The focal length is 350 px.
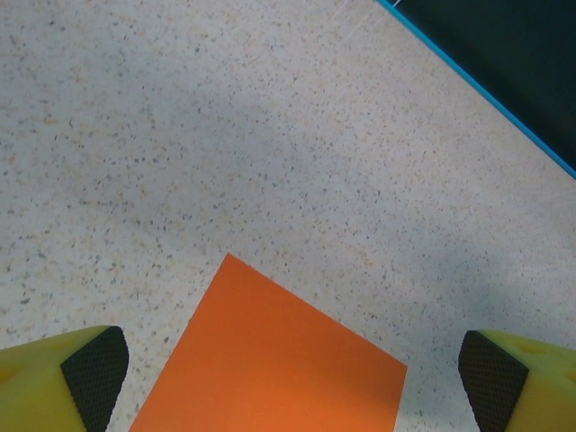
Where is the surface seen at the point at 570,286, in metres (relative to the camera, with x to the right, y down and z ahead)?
(0.398, 0.100, 0.489)

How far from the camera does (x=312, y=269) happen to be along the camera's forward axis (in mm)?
287

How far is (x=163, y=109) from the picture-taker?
0.263 meters

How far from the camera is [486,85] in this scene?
551 millimetres

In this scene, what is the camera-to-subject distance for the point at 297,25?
36.4cm

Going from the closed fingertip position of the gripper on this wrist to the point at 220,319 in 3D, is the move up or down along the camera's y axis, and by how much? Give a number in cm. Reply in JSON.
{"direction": "down", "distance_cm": 3.7}

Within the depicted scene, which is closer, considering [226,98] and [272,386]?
[272,386]

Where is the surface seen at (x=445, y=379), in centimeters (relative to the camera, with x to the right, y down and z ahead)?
(14.8, 15.3, 32.4)

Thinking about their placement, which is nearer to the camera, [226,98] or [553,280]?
[226,98]

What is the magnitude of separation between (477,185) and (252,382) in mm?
370

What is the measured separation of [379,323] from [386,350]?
0.023m

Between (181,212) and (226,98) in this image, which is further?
(226,98)

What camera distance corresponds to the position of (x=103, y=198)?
22.5 centimetres

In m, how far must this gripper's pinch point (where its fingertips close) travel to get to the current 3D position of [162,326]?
0.155

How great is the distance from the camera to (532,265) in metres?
0.455

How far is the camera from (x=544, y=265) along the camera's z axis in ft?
1.548

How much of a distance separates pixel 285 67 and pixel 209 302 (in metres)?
0.231

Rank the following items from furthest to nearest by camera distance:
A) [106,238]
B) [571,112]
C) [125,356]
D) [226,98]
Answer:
[571,112]
[226,98]
[106,238]
[125,356]

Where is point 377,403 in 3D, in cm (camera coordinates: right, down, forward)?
(7.2, 15.2, 28.1)

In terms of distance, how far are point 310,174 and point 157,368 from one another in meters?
0.194

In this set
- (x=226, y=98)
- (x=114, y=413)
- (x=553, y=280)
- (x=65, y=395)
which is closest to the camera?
(x=65, y=395)

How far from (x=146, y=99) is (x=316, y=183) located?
154 mm

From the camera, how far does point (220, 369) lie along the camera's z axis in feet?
0.754

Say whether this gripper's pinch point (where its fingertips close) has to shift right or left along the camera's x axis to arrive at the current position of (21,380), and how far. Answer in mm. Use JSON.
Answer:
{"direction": "left", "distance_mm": 51}

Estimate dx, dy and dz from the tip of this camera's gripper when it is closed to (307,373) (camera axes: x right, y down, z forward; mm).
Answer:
(13, 83, 166)

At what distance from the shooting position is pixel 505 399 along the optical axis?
0.074 metres

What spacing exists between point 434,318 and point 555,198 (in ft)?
1.216
